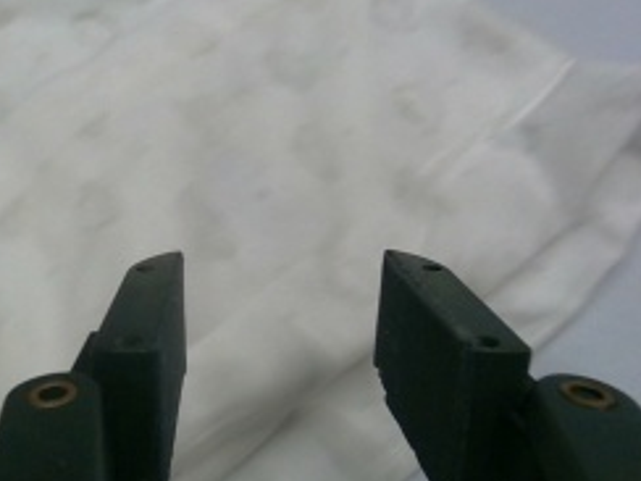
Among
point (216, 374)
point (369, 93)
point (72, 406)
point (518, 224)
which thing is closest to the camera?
point (72, 406)

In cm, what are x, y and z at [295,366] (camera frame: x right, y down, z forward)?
(-0.7, 3.3, 14.8)

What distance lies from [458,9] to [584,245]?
106 millimetres

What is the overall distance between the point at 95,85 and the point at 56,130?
2.4 cm

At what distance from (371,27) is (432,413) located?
0.173 m

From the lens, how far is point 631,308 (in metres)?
0.162

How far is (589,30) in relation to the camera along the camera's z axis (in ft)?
0.726

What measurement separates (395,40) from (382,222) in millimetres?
80

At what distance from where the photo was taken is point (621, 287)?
16.5cm

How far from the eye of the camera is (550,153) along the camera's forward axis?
0.624ft

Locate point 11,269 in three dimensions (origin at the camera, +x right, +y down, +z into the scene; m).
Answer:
(-0.096, 0.009, 0.164)

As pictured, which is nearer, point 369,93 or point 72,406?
point 72,406

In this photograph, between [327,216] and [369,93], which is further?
[369,93]

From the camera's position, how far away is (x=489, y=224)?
175 millimetres

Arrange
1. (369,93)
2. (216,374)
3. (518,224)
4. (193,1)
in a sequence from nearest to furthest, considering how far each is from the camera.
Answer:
(216,374) → (518,224) → (369,93) → (193,1)

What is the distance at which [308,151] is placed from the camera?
0.617 feet

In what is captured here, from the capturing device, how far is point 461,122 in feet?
0.647

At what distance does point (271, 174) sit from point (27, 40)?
12.4 cm

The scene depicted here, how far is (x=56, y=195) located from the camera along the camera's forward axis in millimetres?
176

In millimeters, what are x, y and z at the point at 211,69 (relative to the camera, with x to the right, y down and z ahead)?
(-40, -62, 208)

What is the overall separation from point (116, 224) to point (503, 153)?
0.122m

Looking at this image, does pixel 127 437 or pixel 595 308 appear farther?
pixel 595 308

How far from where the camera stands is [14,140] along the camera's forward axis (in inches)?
7.42
